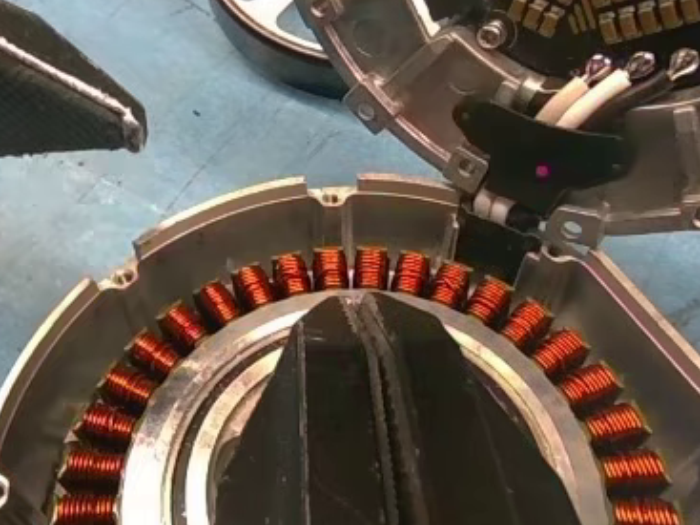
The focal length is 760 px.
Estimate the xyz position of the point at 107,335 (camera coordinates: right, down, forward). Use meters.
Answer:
(-0.036, 0.011, 0.109)

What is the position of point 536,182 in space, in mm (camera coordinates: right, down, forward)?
(26, -11, 108)

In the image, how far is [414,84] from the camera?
109 millimetres

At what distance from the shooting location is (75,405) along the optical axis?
0.346ft

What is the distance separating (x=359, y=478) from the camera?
0.065m

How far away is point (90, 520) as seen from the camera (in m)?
0.094

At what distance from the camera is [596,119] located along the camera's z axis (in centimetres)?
10.0

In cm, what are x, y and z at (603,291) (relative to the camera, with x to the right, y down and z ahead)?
(3.6, 0.4, 11.1)

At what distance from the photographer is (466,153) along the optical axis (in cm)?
11.0

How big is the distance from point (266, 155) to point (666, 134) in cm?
8.9

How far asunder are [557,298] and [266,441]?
0.063m

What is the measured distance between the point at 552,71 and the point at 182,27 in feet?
0.376

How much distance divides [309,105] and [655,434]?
10.2 cm

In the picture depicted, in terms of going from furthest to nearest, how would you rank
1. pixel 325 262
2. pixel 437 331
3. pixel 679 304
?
pixel 679 304 > pixel 325 262 > pixel 437 331

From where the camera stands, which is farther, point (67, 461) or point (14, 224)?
point (14, 224)

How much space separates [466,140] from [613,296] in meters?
0.030

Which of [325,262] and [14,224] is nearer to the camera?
[325,262]

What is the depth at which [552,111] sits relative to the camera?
4.02 inches

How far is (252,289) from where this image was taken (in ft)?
0.376

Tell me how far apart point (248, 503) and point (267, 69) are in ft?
0.431

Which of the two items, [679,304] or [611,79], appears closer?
[611,79]

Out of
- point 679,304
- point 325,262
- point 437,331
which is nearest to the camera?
point 437,331

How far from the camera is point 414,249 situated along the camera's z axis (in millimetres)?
124
